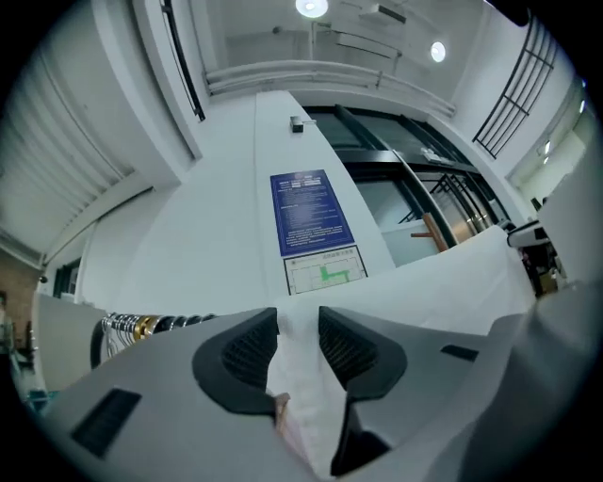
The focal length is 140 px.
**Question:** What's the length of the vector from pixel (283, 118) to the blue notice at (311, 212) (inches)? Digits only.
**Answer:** 45.8

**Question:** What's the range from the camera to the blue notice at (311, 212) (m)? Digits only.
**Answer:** 0.620

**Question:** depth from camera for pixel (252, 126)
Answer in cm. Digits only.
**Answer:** 104.9

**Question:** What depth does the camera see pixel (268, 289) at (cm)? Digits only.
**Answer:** 48.4

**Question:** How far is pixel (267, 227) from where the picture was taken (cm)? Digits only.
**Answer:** 59.1

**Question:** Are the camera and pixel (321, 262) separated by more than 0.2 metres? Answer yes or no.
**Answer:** yes

